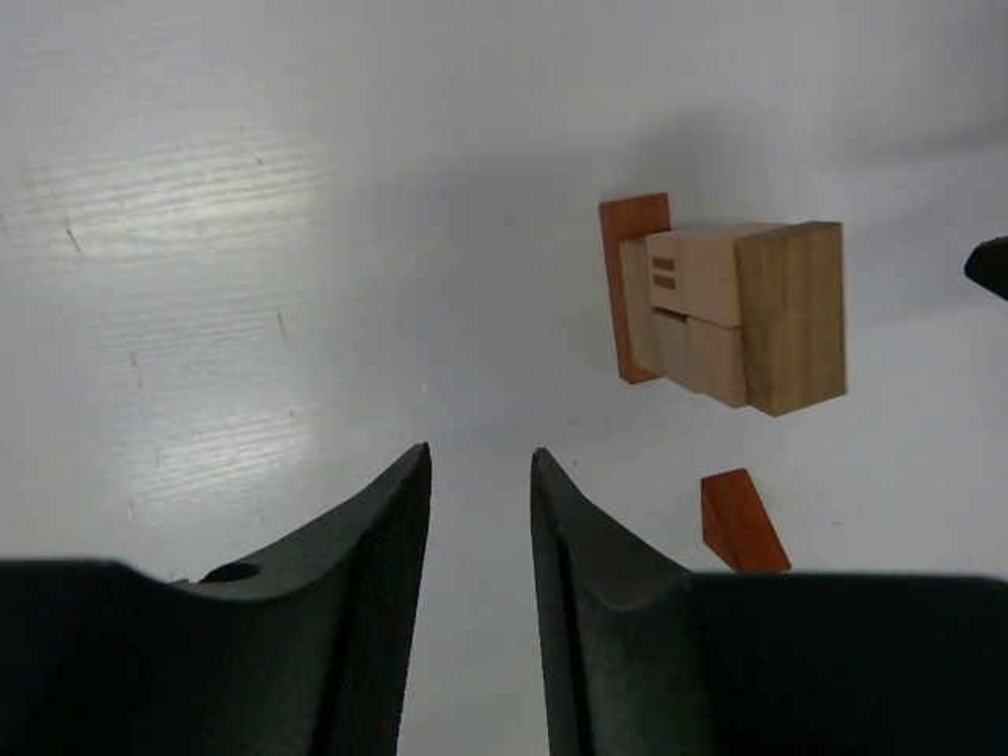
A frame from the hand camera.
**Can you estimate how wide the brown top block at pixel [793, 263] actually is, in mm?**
33 mm

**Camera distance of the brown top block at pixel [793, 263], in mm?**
190 mm

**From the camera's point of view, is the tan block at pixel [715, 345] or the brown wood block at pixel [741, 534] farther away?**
The brown wood block

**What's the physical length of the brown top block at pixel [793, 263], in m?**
0.06 m

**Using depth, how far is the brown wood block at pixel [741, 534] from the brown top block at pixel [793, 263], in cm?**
19 cm

